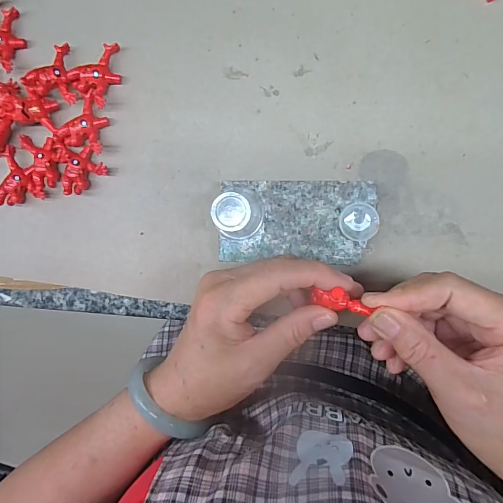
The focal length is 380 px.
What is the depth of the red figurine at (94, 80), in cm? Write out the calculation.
Edges: (68, 84), (119, 46)
Actual size ~ 5.0 cm
Size in pixels = sqrt((119 - 68)**2 + (84 - 46)**2) = 64 px
Distance = focal length * actual size / size in pixels = 380 * 5.0 / 64 = 29.7 cm
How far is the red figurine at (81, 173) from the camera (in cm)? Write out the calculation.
Edges: (85, 145), (85, 190)
Actual size ~ 3.6 cm
Size in pixels = 190 - 145 = 45 px
Distance = focal length * actual size / size in pixels = 380 * 3.6 / 45 = 30.4 cm
